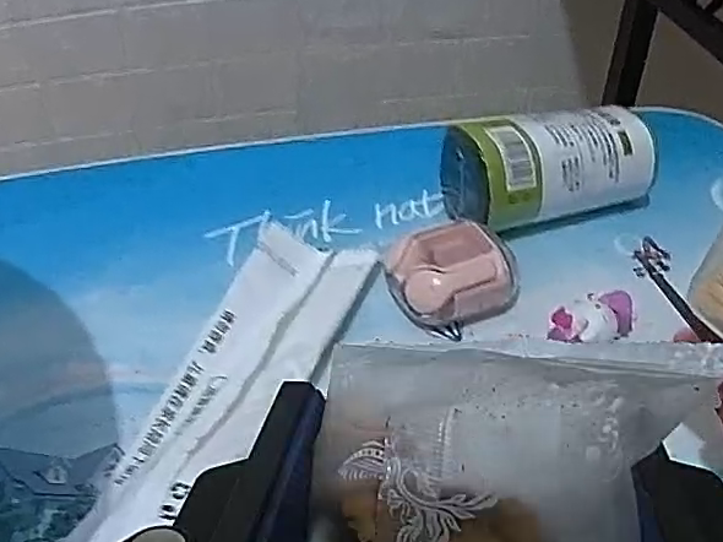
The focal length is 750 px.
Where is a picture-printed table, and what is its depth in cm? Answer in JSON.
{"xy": [168, 213], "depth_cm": 32.9}
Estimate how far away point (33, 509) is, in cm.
20.0
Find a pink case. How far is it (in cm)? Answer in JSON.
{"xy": [450, 269], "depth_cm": 27.7}
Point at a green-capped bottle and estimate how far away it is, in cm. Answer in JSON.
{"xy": [548, 164], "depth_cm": 31.8}
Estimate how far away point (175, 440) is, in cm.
22.2
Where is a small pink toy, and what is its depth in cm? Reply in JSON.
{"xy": [591, 318], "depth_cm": 27.4}
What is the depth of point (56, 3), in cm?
69.7
